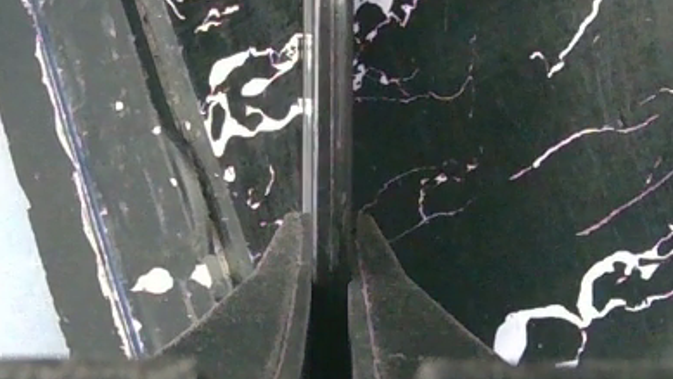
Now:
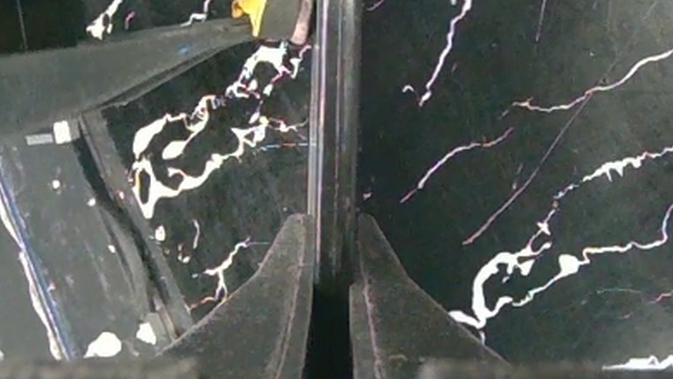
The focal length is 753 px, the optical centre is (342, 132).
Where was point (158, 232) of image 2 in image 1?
[227, 173]
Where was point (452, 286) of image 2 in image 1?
[558, 278]
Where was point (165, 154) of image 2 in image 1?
[244, 91]
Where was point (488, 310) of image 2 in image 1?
[596, 310]
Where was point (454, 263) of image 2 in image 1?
[563, 254]
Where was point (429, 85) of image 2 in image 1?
[563, 55]
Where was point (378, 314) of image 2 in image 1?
on the gripper
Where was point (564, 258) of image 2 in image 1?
out of view
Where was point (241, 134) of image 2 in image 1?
hidden
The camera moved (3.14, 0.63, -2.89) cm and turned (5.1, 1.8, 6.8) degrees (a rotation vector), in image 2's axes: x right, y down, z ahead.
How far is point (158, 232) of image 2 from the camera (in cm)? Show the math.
Match in image 1: (227, 173)
Lens distortion: small
Without the rotation = (227, 173) rotated by (-5.1, -1.8, -6.8) degrees = (211, 256)
Shift in x = 211 - 158 = 53 px
Pixels from centre = 211 - 342 = -131 px
Depth = (focal length * move right - pixels from centre * move ahead) / shift = (753 * 3.14 - (-131) * (-2.89)) / 53 = (2364.42 - 378.59) / 53 = 1985.83 / 53 = 37.5 cm
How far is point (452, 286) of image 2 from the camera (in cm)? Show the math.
Match in image 1: (558, 278)
Lens distortion: small
Without the rotation = (558, 278) rotated by (-5.1, -1.8, -6.8) degrees = (557, 321)
Shift in x = 557 - 452 = 105 px
Pixels from centre = 557 - 342 = 215 px
Depth = (focal length * move right - pixels from centre * move ahead) / shift = (753 * 3.14 - 215 * (-2.89)) / 105 = (2364.42 - (-621.35)) / 105 = 2985.77 / 105 = 28.4 cm
